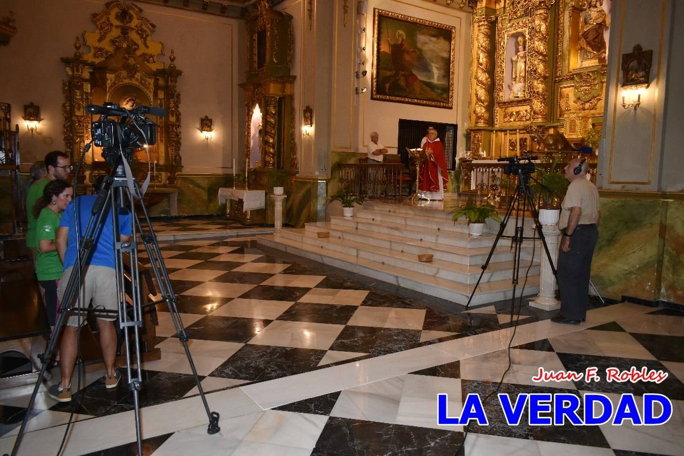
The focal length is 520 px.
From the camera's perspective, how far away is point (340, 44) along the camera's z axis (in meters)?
11.1

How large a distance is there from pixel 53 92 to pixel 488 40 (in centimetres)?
1068

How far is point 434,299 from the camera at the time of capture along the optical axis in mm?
5941

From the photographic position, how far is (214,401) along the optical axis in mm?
3270

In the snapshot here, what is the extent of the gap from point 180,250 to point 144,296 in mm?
5227

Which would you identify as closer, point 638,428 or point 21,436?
point 21,436

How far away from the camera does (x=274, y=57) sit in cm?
1194

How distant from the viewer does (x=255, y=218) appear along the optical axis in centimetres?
1245

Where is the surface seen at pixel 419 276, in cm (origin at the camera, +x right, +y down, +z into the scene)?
(98, 60, 654)

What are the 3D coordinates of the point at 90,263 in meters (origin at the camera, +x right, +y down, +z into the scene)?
(-1.51, 0.21, 3.14)

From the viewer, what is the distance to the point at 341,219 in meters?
9.57

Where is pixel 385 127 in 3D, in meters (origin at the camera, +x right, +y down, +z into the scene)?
(1.02, -2.39, 12.38)

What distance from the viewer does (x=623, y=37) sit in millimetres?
5855

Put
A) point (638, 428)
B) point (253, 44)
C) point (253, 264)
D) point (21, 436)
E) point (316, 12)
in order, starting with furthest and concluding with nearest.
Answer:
point (253, 44)
point (316, 12)
point (253, 264)
point (638, 428)
point (21, 436)

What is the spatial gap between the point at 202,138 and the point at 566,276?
1088 cm

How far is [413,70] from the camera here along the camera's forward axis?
504 inches

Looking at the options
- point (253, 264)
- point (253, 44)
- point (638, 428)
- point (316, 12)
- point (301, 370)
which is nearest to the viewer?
point (638, 428)

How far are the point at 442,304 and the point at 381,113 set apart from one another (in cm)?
746

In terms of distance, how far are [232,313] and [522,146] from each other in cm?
1024

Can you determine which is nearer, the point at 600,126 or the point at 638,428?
the point at 638,428

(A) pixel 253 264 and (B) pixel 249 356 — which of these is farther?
(A) pixel 253 264

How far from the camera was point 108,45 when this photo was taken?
1227cm

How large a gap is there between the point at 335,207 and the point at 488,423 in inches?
322
